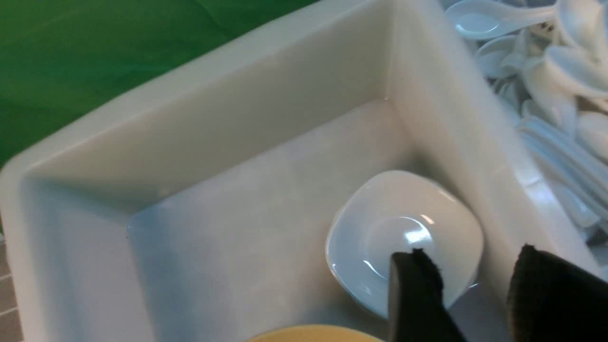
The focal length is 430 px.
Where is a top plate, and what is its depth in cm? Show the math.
Pixel: (379, 228)
Opposite edges: (354, 298), (455, 197)
Span in pixels = √((455 − 354)² + (298 − 197)²) = 143 px
True span ≈ 12.9 cm
Depth = focal length × true span / span in pixels = 430 × 12.9 / 143 = 38.8 cm
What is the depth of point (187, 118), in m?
0.39
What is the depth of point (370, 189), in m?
0.40
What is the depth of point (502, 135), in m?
0.33
